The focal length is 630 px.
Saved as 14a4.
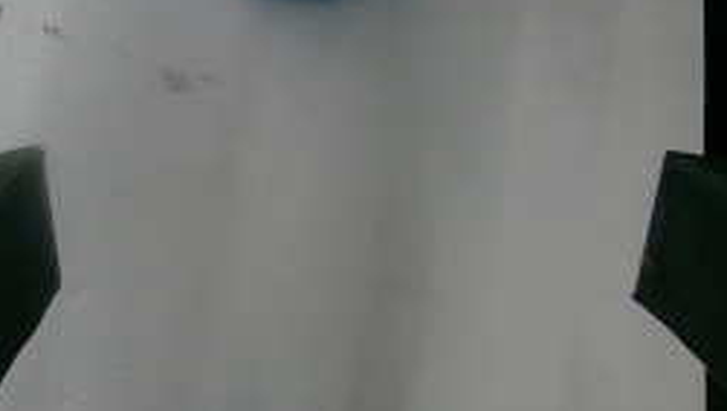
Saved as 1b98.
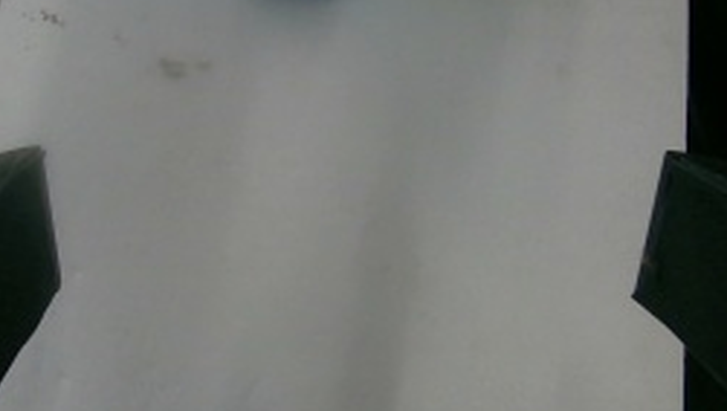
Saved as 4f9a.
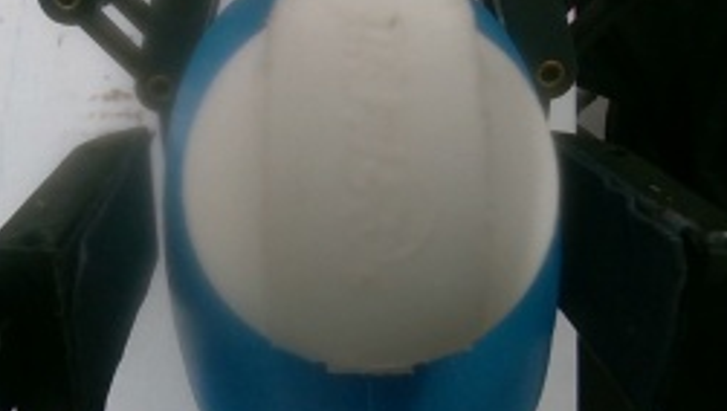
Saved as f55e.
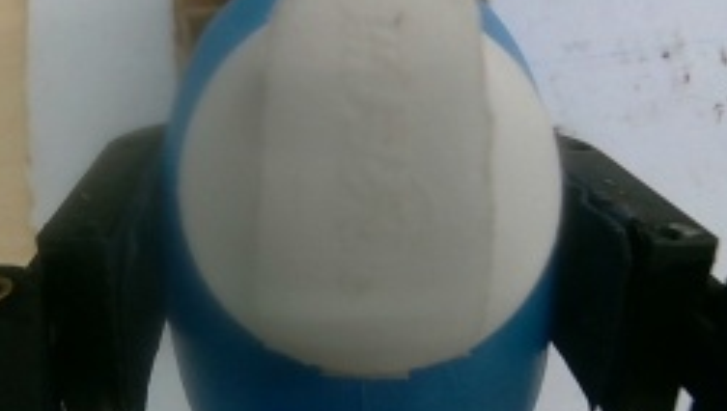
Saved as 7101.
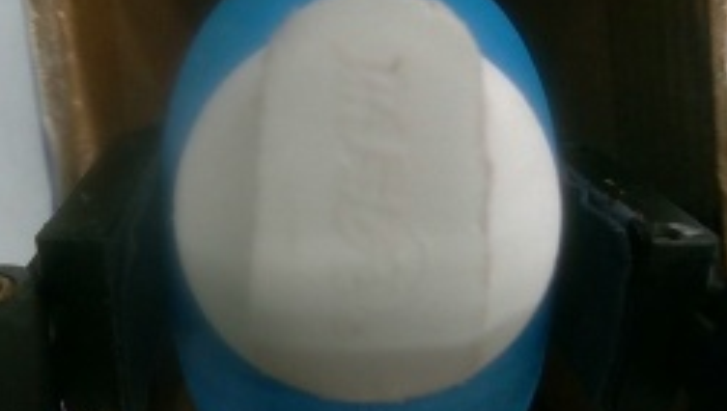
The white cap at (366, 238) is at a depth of 2.8 inches.
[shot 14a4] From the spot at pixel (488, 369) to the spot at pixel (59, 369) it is 4.8 inches.
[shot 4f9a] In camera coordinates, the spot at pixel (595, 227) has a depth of 3.6 inches.
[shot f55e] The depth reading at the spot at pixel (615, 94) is 14.6 inches.
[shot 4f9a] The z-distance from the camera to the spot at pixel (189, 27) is 4.1 inches.
